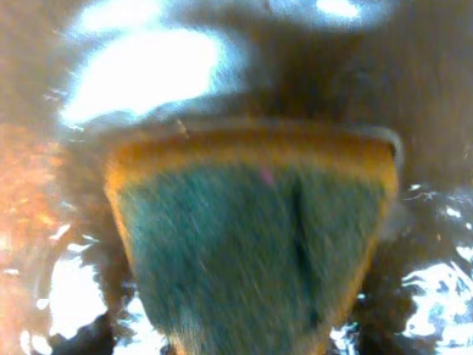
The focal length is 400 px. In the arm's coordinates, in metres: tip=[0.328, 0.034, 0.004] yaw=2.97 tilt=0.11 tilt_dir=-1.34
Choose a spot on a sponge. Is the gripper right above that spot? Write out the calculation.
Sponge: pixel (250, 254)
Where the gripper would land: (233, 330)
Error right in the image ≈ 0.004 m
Error up in the image ≈ 0.028 m
Image right, in the arm's axes = (cos(yaw), sin(yaw)) = (cos(2.97), sin(2.97)) = (-0.985, 0.171)
Image up, in the arm's axes = (-sin(yaw), cos(yaw)) = (-0.171, -0.985)
Move = error right × image right + error up × image up = 0.004 × (-0.985, 0.171) + 0.028 × (-0.171, -0.985) = (-0.009, -0.027) m
New position = tip + move = (0.328, 0.034) + (-0.009, -0.027) = (0.319, 0.007) m
Distance to move = √((-0.009)² + (-0.027)²) = 0.028 m
Lined up (within 0.02 m)? 0.028 ≥ 0.02, so no
